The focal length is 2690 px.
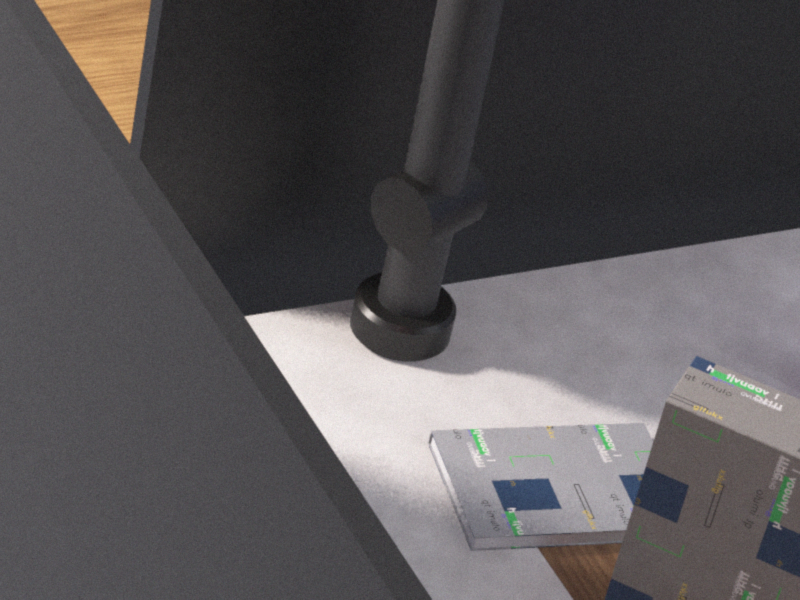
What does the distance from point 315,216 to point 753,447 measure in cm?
54.9

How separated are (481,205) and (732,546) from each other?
1.283 feet

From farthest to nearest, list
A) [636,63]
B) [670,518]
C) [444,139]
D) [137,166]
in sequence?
[636,63] → [444,139] → [670,518] → [137,166]

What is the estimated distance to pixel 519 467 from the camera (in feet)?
6.840

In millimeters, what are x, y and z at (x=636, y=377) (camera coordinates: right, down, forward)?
(196, 64, 2227)

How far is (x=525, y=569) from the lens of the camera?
2013 mm

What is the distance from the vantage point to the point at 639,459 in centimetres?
211.9

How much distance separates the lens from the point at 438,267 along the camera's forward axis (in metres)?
2.156

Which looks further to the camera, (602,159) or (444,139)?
(602,159)

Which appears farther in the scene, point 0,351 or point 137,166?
point 0,351

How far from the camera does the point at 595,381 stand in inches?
87.12

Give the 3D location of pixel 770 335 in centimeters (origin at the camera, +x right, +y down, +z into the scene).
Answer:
(31.8, 3.0, 230.9)

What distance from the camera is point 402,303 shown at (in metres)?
2.171

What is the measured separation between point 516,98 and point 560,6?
3.61 inches

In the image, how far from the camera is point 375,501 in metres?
2.044

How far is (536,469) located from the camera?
208.7cm

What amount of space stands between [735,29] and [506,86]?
8.92 inches
